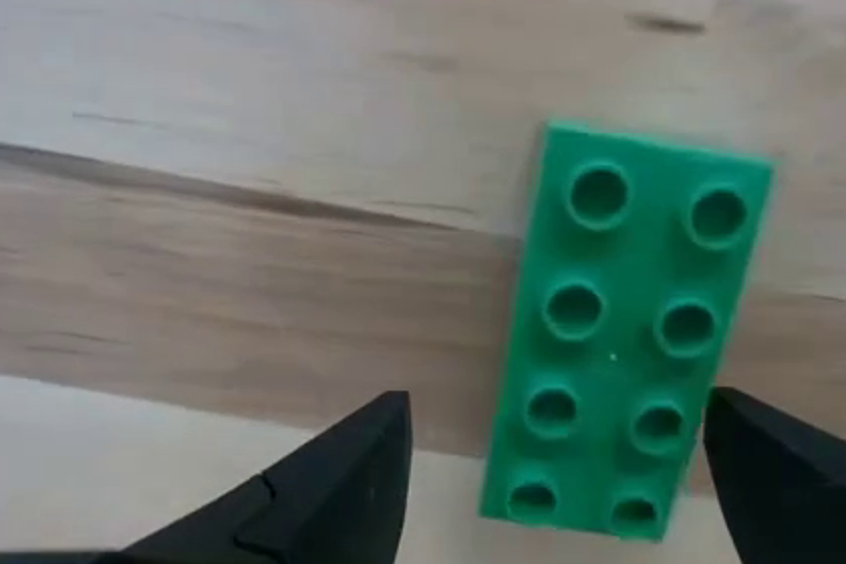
1. Determine the physical width of the block.
around 3.3 cm
2. Tell me the distance from the viewpoint to the block.
around 9.6 cm
